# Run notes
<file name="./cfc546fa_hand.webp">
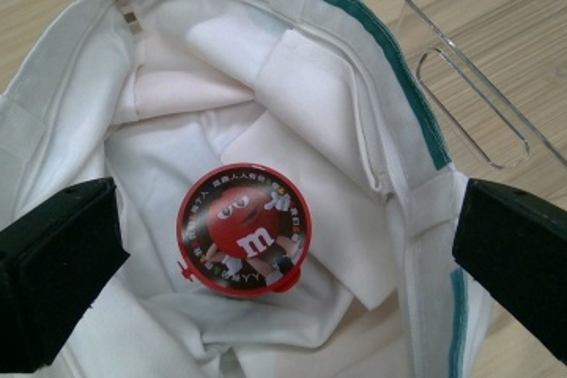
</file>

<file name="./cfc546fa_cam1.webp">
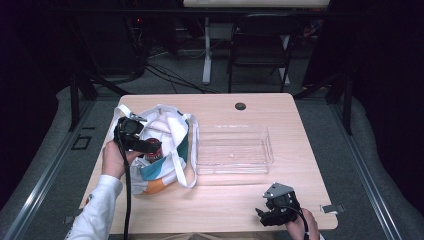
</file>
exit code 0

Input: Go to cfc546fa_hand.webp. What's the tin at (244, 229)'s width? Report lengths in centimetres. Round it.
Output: To fit around the tin at (244, 229), the fingers should spread 6 centimetres.
